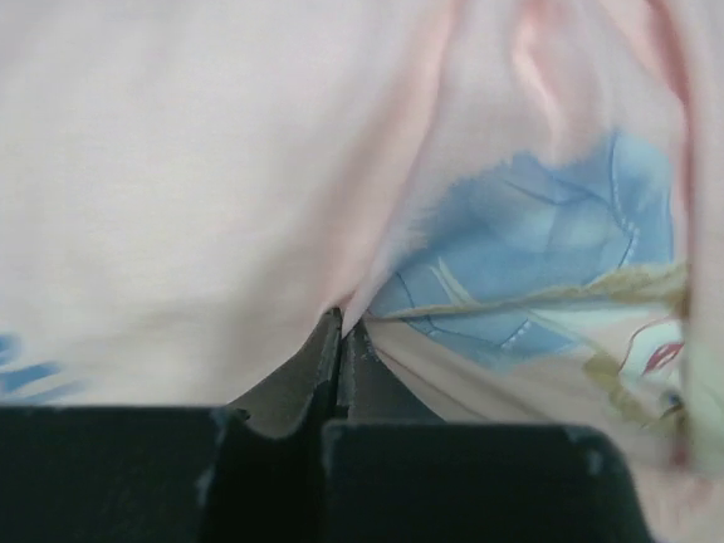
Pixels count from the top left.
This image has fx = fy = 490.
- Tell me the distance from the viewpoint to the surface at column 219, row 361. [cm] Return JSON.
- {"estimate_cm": 18.1}
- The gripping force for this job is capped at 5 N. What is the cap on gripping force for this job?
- 5 N
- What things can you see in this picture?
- Pale pink patterned fabric and dark gripper fingers
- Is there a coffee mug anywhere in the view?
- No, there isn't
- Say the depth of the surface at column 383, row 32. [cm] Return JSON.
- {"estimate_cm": 18.5}
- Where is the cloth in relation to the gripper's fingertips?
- Part of the cloth is bunched up between the gripper's fingertips.
